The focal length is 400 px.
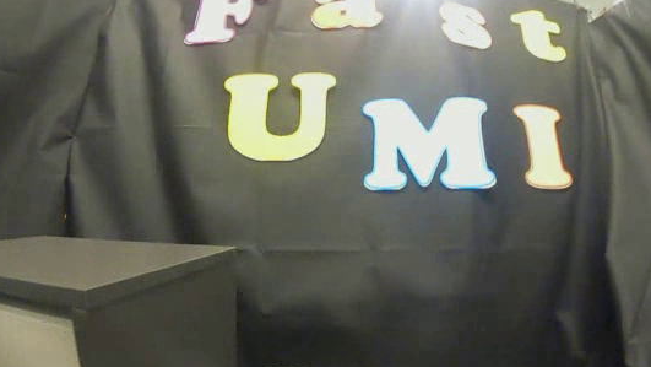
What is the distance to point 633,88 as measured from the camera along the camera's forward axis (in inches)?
32.99

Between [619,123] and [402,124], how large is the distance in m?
0.58

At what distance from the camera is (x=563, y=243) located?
719mm

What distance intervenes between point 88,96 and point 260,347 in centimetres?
76.7

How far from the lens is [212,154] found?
810 mm

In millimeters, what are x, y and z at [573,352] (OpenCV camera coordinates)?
(522, 375, 647)

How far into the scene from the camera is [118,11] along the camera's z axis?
34.77 inches

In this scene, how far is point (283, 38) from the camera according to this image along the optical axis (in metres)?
0.90

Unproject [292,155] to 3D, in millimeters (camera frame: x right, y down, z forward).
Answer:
(-67, -67, 813)

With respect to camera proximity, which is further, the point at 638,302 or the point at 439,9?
the point at 439,9

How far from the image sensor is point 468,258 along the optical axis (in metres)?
0.71

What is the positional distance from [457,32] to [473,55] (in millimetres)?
85

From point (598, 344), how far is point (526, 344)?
0.21 metres

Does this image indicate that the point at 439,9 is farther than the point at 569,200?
Yes

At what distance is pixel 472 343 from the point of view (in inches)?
25.89

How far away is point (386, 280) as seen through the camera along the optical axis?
2.314 feet

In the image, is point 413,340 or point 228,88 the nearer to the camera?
point 413,340

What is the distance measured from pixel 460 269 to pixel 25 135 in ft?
3.33

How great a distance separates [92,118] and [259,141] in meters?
0.41

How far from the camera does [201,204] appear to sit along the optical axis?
0.78 meters

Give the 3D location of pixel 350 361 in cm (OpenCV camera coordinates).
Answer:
(4.5, 36.9, 66.3)
